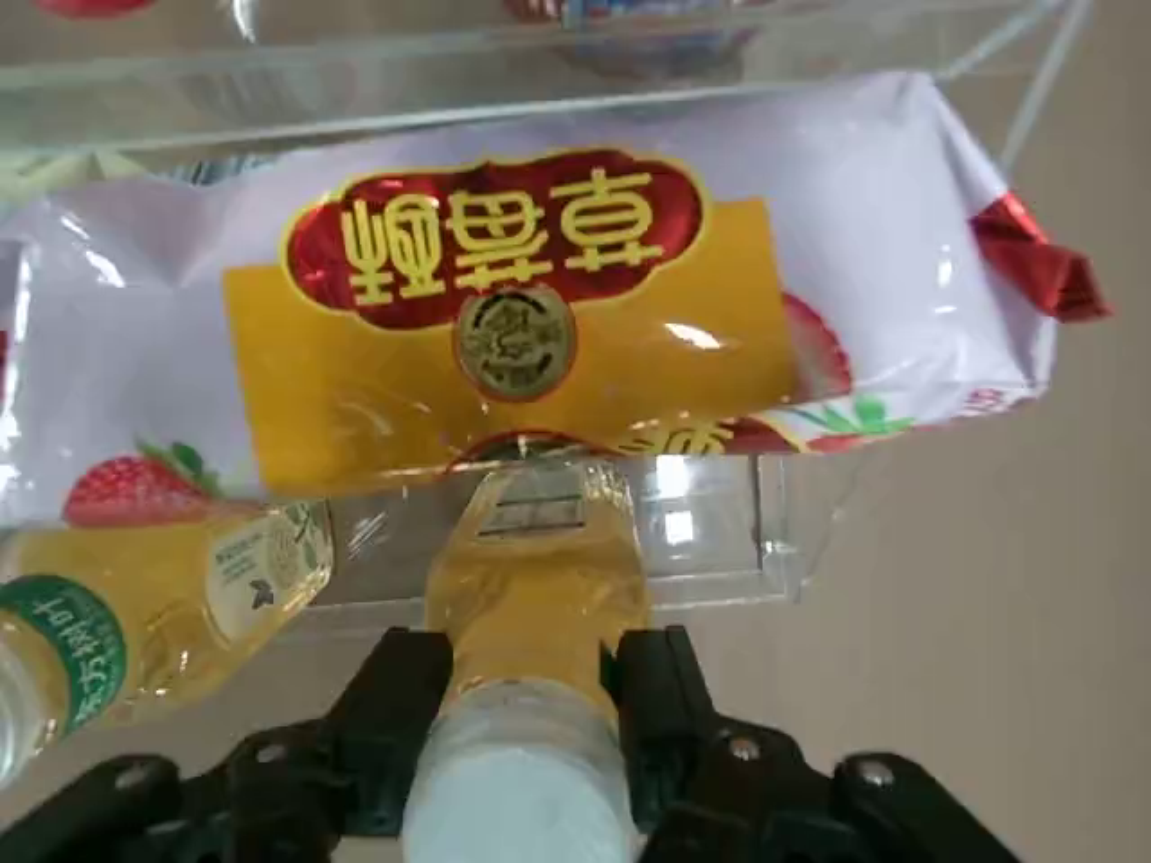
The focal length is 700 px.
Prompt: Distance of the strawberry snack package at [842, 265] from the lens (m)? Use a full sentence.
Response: The camera is separated from the strawberry snack package at [842, 265] by 0.103 meters.

